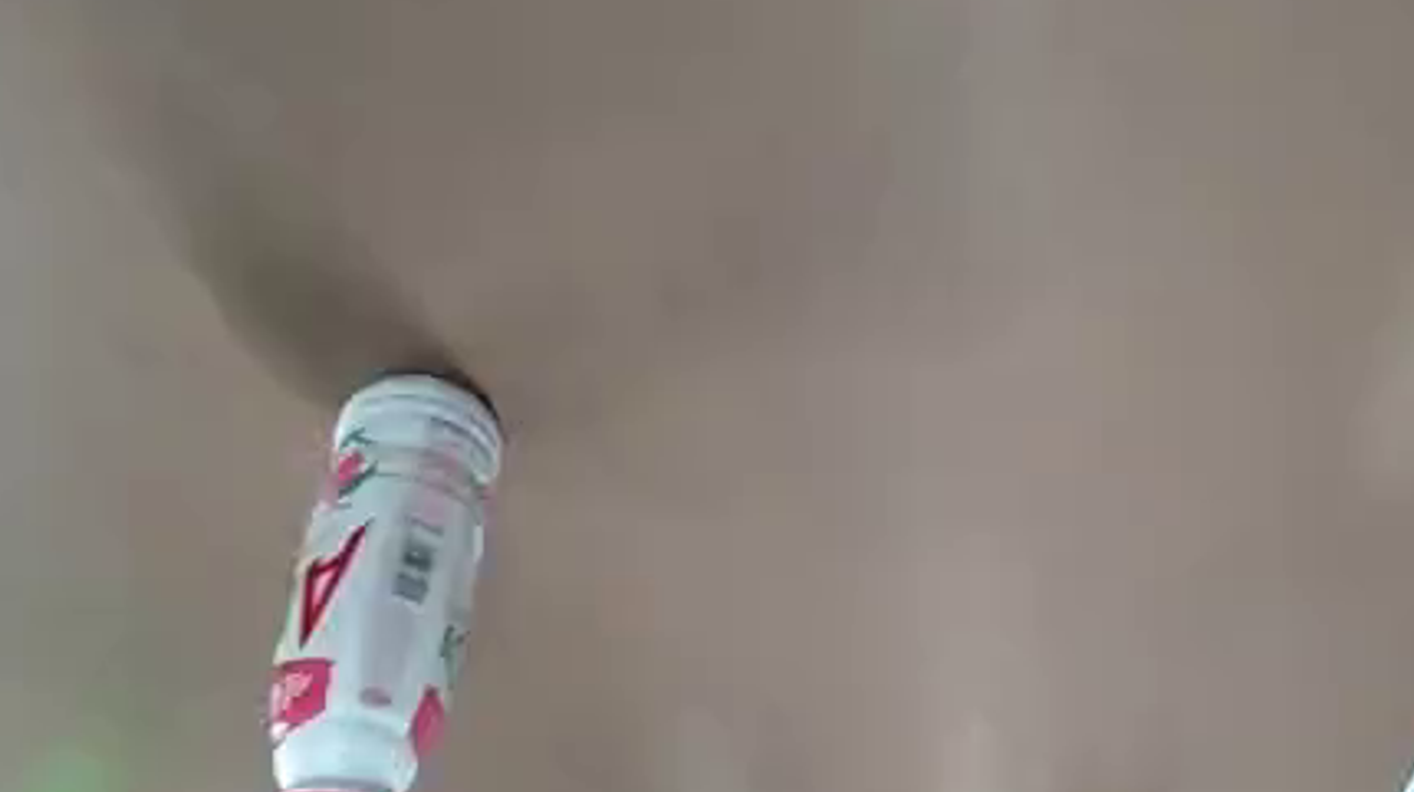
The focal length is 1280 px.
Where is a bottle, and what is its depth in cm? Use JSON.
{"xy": [386, 580], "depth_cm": 45.3}
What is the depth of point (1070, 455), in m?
0.565
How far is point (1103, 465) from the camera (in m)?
0.571
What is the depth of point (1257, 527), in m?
0.608
